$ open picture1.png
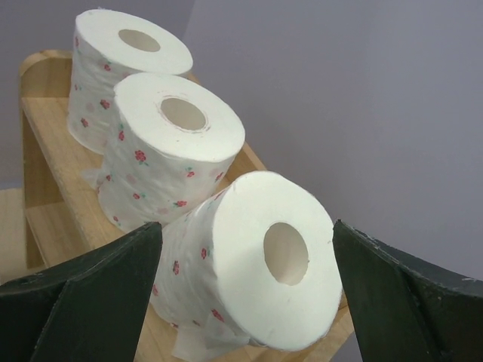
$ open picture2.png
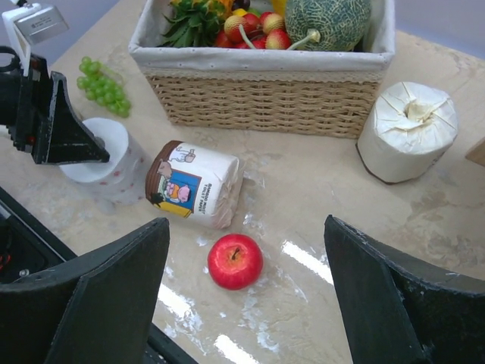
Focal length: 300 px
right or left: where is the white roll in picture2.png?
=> Right.
